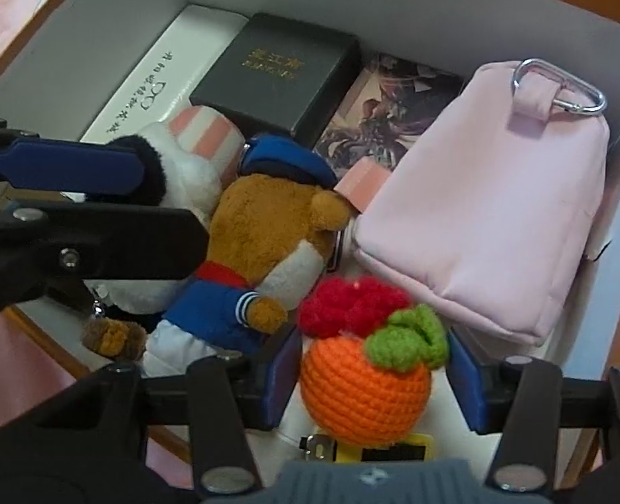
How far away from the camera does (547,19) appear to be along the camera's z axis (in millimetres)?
184

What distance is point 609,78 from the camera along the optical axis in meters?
0.190

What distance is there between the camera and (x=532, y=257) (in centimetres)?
17.6

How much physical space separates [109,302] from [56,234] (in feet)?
0.423

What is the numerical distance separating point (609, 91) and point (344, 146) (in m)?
0.136

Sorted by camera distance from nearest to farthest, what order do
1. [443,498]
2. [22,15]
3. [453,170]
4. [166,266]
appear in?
[443,498] < [166,266] < [453,170] < [22,15]

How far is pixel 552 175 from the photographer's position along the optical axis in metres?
0.183

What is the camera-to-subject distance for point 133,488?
0.186 feet

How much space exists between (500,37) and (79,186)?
0.198 m

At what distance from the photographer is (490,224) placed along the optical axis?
18.8 cm

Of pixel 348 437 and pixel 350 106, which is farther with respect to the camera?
pixel 350 106

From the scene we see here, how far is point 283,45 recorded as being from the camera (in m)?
0.272

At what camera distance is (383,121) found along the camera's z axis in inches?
9.87

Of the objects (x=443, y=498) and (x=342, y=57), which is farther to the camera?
(x=342, y=57)

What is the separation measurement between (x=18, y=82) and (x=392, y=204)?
209mm

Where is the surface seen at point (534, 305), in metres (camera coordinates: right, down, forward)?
(0.082, 0.021, 0.170)

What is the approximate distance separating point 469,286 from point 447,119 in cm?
7.6

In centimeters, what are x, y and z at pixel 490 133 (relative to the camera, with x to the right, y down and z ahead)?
(7.7, -5.1, 20.2)

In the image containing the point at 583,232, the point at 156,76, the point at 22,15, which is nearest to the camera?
the point at 583,232

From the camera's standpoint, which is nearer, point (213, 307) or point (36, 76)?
point (213, 307)

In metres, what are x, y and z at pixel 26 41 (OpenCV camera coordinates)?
(-0.157, -0.108, 0.220)

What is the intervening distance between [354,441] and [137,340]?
10.7cm

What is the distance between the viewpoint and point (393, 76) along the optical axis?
0.854ft
